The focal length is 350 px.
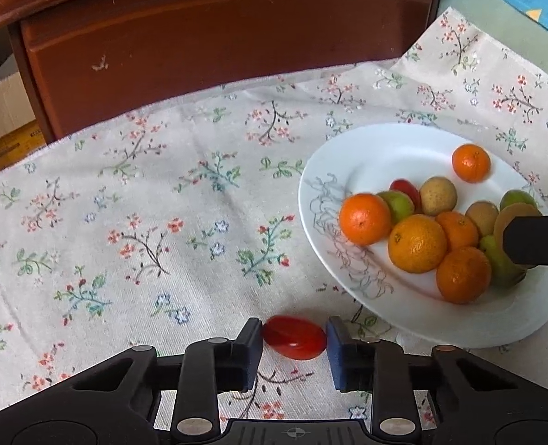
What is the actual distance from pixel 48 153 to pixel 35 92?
6.1 cm

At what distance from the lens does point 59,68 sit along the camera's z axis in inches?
9.12

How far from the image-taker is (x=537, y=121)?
273 millimetres

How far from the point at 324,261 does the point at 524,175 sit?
0.786ft

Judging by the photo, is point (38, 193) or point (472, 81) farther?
point (472, 81)

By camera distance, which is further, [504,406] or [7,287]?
[7,287]

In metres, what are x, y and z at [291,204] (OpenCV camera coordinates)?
(0.012, -0.012, 0.235)

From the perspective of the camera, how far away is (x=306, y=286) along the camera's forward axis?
19.3 cm

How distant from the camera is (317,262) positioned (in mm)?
203

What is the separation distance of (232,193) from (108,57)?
16.7cm

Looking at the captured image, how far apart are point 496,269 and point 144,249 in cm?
21.8

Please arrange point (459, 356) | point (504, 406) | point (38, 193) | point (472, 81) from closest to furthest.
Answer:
point (504, 406), point (459, 356), point (38, 193), point (472, 81)

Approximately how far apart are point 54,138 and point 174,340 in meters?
0.240

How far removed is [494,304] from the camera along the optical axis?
0.171 m

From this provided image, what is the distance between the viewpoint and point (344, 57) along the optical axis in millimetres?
350

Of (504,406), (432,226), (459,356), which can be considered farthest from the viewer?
(432,226)

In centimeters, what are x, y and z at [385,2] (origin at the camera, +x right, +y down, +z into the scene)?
(11.6, -24.4, 31.0)

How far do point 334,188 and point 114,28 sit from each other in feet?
0.729

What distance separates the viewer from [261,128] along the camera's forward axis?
0.954 ft

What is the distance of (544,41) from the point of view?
0.236 m

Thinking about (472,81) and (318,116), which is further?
(472,81)

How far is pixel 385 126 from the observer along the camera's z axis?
0.921 feet

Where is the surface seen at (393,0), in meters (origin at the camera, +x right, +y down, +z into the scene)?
(0.127, -0.250, 0.311)
